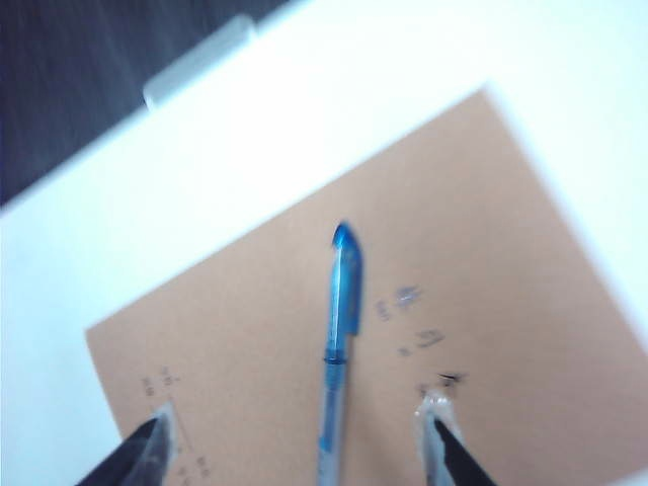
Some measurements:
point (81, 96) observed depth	108.0 cm.
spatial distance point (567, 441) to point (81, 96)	119.2 cm.
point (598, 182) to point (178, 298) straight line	21.9 cm.
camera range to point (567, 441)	20.2 cm.
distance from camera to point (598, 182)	21.0 cm.
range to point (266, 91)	25.9 cm.
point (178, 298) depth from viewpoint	25.6 cm.
